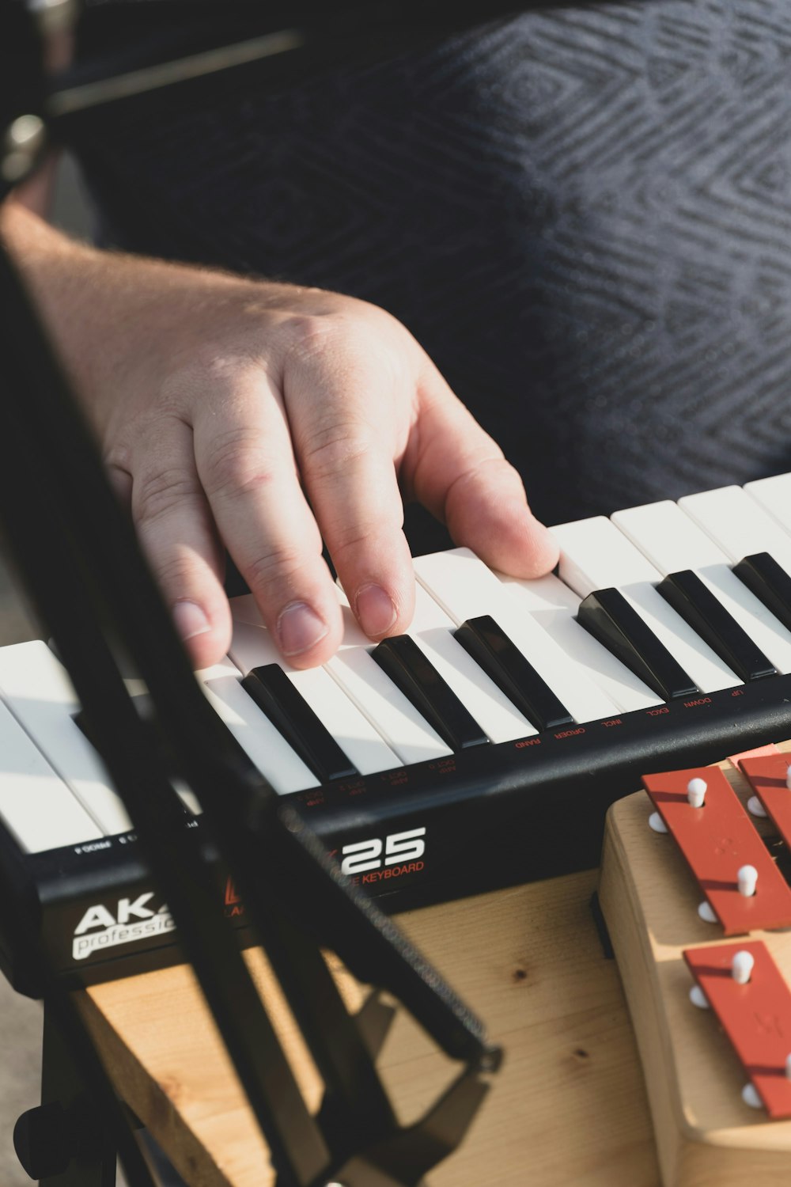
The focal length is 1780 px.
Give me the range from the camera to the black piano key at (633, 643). In camera coordinates, the black piano key at (633, 643) has a depth of 44.8cm.
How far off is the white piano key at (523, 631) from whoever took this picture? The estimated depth of the white piano key at (523, 631) from the camera is 45.5cm.
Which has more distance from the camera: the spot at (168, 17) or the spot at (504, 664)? Comparing the spot at (504, 664) with the spot at (168, 17), the object at greater depth is the spot at (504, 664).
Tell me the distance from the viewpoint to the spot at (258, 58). From where the picture was taken, the spot at (258, 58) is about 25.3cm away.
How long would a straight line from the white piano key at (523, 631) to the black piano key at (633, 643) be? The white piano key at (523, 631) and the black piano key at (633, 643) are 2.8cm apart.
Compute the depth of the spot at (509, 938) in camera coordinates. In this image, the depth of the spot at (509, 938) is roughly 40.0cm.
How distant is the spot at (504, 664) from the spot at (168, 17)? The spot at (168, 17) and the spot at (504, 664) are 22.0cm apart.
